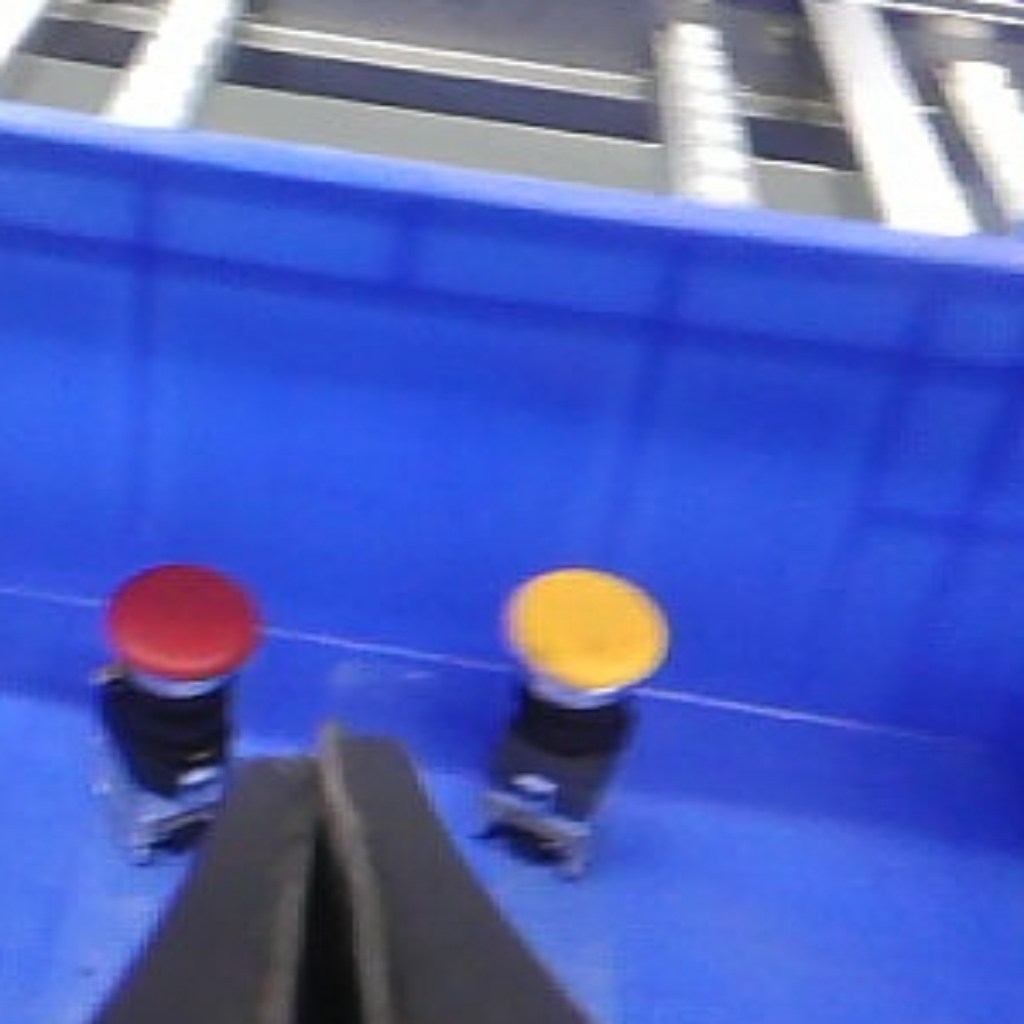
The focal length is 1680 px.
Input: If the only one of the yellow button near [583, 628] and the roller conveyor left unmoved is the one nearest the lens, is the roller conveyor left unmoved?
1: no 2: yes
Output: 1
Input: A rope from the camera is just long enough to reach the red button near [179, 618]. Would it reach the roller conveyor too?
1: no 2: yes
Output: 1
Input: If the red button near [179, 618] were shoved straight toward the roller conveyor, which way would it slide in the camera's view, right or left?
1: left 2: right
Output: 2
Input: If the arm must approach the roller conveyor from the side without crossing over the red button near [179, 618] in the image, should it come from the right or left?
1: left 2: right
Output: 2
